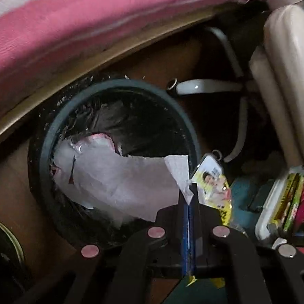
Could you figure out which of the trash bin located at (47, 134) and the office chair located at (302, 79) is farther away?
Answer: The office chair
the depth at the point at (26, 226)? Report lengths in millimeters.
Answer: Approximately 457 millimeters
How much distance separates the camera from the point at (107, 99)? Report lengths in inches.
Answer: Approximately 12.2 inches
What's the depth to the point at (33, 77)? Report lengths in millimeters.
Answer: Approximately 174 millimeters
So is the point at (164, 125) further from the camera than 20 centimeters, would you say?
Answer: Yes
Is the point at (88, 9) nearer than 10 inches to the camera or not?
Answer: Yes
